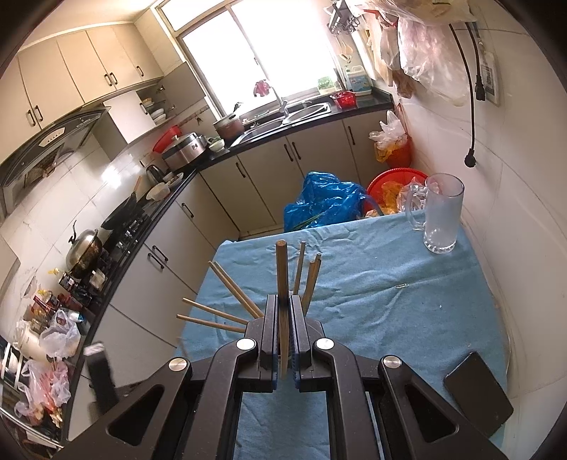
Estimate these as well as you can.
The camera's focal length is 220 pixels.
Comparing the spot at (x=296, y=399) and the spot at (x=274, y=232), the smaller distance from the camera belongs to the spot at (x=296, y=399).
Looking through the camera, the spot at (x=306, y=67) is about 4.4 ft away.
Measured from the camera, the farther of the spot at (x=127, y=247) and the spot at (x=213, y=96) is the spot at (x=213, y=96).
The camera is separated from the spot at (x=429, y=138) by 2.2 ft.
